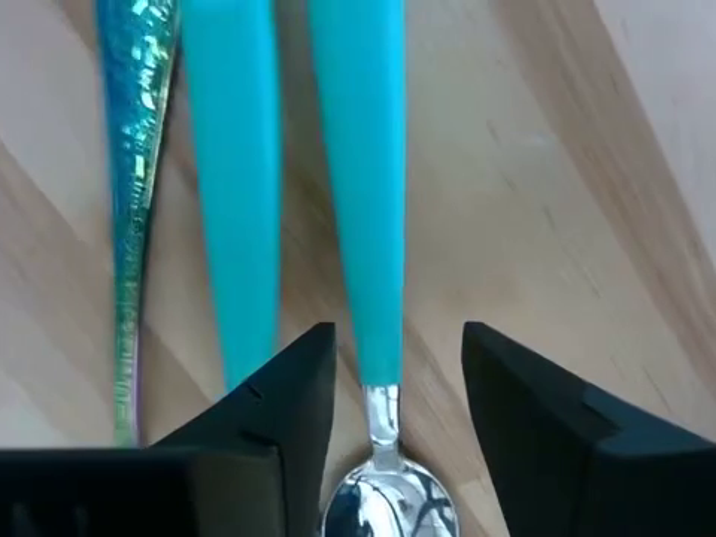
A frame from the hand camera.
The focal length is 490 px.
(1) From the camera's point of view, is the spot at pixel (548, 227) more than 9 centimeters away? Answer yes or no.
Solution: Yes
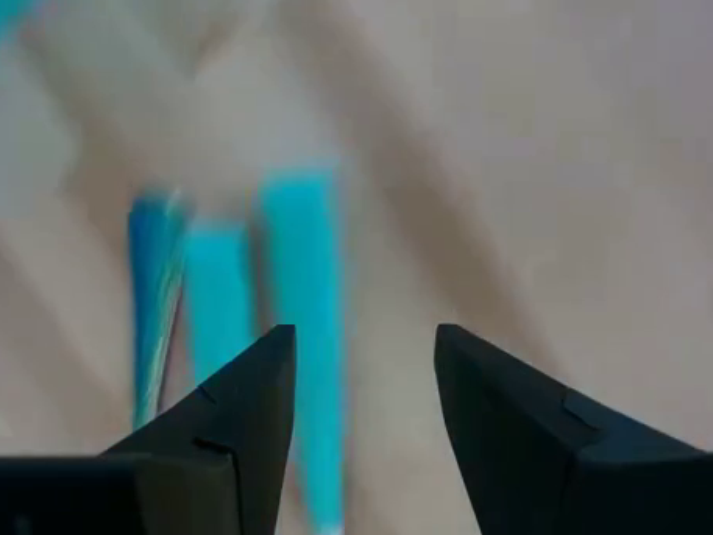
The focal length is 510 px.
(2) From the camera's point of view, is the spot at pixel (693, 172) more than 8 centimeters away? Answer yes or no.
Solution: Yes
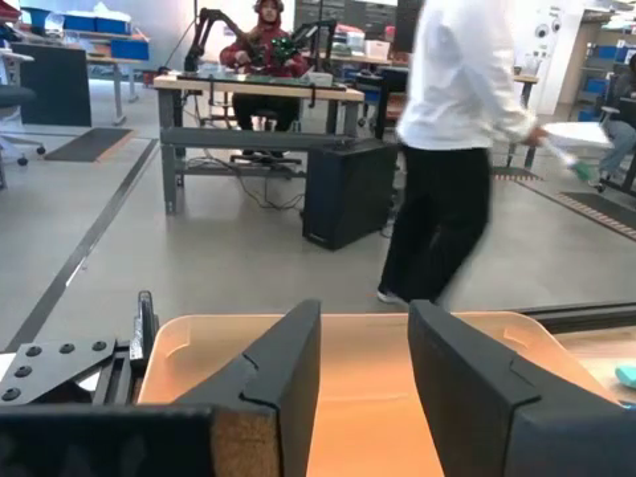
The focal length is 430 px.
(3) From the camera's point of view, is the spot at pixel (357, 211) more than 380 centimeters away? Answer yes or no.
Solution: No
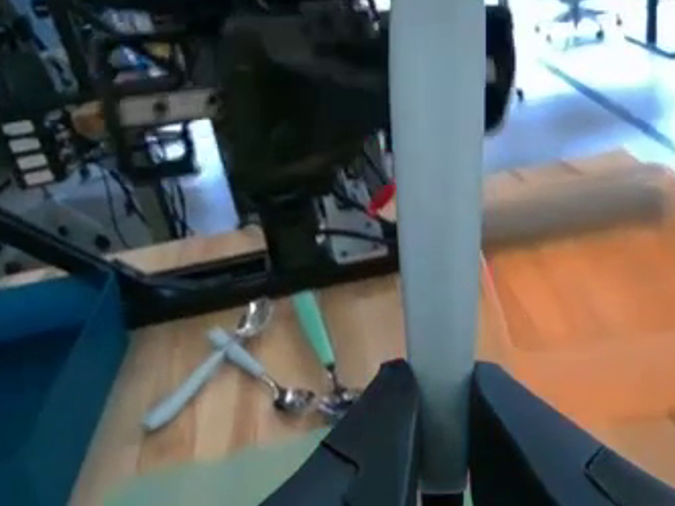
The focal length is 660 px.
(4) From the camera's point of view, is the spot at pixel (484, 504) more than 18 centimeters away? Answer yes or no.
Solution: No
